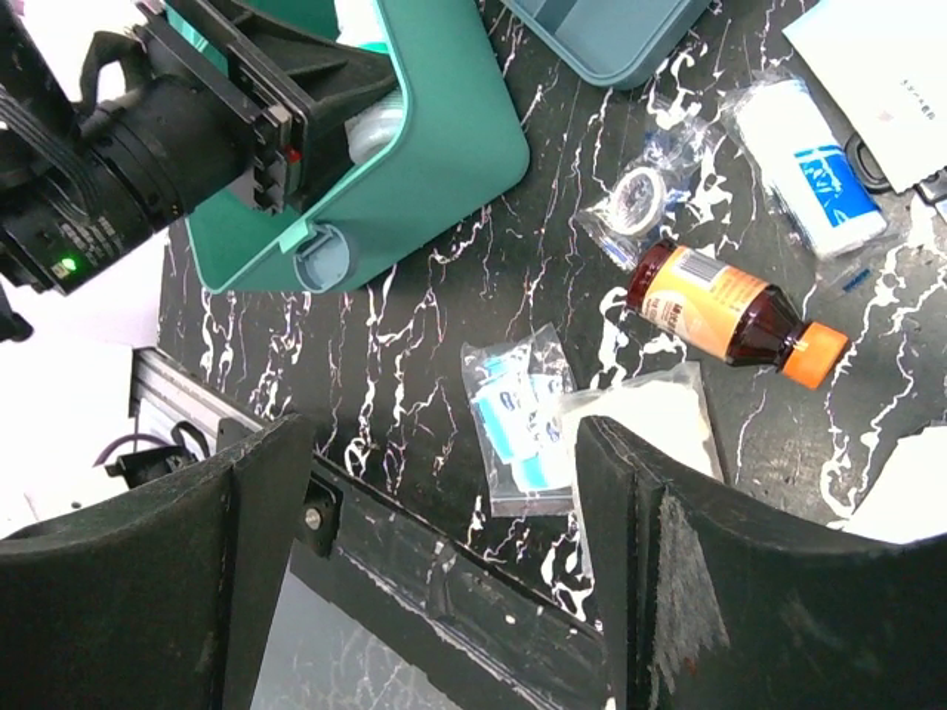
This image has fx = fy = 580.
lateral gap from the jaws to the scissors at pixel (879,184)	197 mm right
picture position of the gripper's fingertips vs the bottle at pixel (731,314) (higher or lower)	lower
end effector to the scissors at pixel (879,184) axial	145 mm
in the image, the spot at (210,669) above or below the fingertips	below
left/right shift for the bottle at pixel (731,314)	130 mm right
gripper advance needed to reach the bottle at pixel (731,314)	105 mm
